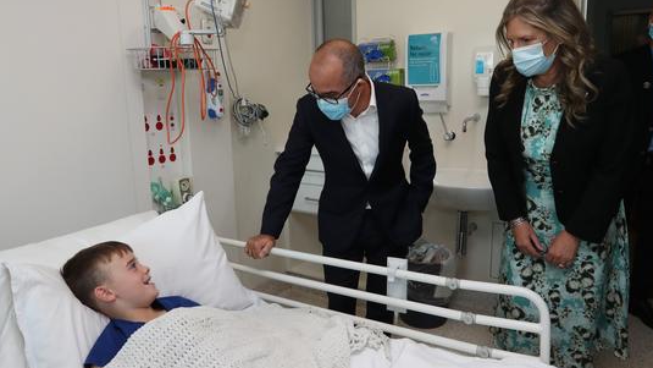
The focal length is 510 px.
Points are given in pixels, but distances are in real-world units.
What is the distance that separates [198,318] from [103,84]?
126cm

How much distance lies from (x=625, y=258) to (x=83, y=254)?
171 cm

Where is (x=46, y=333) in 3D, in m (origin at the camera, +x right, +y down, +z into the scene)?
(-0.71, 0.38, 1.32)

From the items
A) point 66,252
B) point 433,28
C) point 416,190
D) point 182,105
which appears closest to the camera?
point 66,252

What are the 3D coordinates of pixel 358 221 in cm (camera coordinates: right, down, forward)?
(11, 13, 182)

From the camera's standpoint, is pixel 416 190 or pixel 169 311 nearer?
pixel 169 311

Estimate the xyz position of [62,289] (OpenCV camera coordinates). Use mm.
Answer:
(-708, 282, 1396)

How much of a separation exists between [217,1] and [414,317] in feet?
6.25

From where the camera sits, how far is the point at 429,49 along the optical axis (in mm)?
2916

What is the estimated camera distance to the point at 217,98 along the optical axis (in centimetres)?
257

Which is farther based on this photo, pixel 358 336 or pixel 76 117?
pixel 76 117

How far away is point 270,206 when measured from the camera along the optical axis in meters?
1.85

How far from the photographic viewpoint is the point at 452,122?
9.91 ft

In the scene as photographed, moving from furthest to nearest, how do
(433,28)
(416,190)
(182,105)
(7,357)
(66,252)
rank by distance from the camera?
(433,28) → (182,105) → (416,190) → (66,252) → (7,357)

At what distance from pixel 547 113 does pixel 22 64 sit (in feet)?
5.99

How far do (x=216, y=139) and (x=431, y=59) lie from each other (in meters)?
1.29

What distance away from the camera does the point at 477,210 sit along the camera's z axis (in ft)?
9.41

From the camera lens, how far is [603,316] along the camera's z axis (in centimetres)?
179

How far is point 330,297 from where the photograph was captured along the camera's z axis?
6.33 feet

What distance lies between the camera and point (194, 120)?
2558 millimetres

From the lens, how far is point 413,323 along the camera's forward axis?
286cm

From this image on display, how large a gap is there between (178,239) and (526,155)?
116cm

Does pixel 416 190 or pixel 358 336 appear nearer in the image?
pixel 358 336
